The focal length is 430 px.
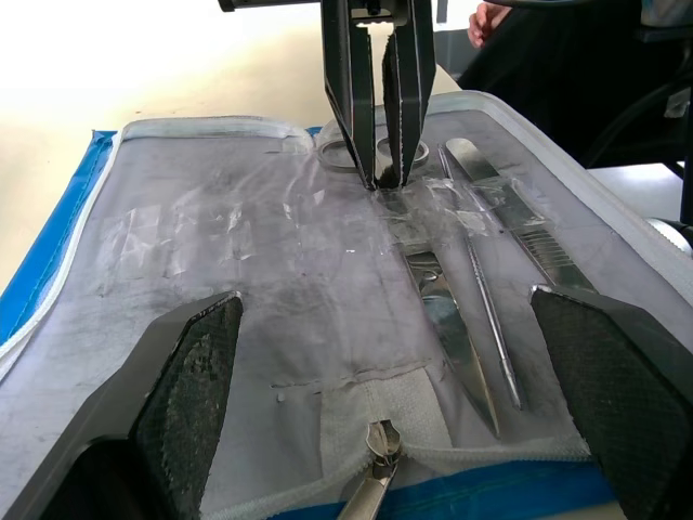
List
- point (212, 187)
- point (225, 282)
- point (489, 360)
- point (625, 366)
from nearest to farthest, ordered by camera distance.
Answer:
point (625, 366) → point (489, 360) → point (225, 282) → point (212, 187)

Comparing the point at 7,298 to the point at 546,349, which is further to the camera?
the point at 7,298

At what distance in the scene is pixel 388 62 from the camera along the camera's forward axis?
5.70 inches

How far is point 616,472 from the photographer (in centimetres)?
6.7

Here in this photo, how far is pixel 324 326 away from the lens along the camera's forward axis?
104mm

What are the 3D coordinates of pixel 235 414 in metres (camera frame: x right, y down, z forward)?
(-0.024, 0.032, 0.089)

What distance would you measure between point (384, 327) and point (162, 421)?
0.06 meters

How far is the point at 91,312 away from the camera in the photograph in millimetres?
111

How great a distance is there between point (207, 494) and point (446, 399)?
0.162 ft

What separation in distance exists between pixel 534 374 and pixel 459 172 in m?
0.08

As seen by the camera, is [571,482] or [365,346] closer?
[571,482]

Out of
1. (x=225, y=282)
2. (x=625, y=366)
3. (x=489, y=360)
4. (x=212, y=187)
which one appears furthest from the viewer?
(x=212, y=187)

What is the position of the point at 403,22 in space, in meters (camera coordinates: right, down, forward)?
(0.018, -0.079, 0.140)

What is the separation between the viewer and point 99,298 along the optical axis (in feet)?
0.38

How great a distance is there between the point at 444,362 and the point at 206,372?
0.165 feet

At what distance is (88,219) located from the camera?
142 millimetres

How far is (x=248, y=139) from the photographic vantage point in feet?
0.59

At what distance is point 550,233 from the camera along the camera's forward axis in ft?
0.40

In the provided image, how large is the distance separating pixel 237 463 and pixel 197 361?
25mm

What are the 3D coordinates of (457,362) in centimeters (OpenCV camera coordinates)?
(2.4, 2.3, 9.4)

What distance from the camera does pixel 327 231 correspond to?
129 millimetres

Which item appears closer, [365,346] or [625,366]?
[625,366]

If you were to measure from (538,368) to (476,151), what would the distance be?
0.09 metres
